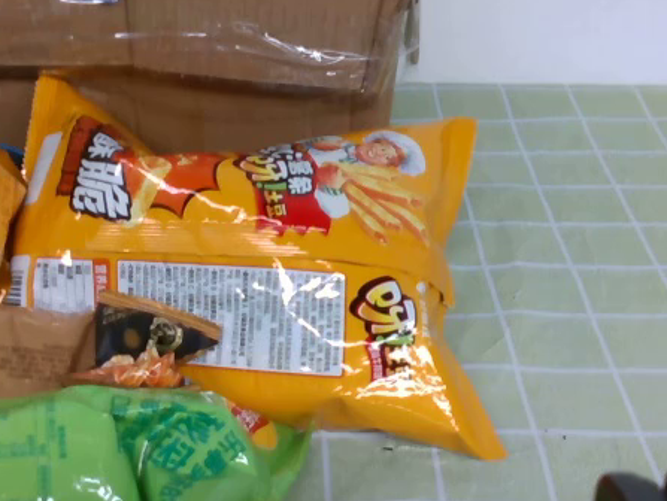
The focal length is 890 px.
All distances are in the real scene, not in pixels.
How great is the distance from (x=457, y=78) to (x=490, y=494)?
0.381 m

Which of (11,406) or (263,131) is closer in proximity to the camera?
(11,406)

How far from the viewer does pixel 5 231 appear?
0.400m

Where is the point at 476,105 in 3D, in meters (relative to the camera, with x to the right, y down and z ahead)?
(0.104, -0.106, 0.667)

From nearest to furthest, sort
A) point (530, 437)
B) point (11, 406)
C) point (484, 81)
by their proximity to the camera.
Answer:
point (11, 406), point (530, 437), point (484, 81)

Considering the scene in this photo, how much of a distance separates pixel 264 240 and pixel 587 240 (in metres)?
0.235

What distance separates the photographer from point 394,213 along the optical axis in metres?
0.413

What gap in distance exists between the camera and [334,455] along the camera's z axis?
0.397 metres

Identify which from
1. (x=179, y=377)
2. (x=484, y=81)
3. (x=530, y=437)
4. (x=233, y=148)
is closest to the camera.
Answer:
(x=179, y=377)

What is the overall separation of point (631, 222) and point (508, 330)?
0.136 meters

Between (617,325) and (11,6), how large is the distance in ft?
1.131

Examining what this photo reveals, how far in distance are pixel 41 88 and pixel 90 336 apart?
142mm

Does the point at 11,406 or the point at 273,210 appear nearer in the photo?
the point at 11,406

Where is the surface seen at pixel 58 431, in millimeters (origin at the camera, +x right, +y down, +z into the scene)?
(-92, 61, 296)

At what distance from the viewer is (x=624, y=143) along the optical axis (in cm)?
63.2

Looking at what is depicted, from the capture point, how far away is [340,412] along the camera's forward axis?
0.389 m

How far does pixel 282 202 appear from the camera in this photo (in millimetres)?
398

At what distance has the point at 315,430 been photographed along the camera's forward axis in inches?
15.85

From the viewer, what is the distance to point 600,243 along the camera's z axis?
0.540 m

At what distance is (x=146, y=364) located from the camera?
36.4 centimetres

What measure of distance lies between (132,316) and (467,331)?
0.595 feet

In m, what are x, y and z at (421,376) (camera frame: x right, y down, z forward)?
(0.038, 0.055, 0.389)

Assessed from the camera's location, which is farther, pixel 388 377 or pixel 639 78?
pixel 639 78
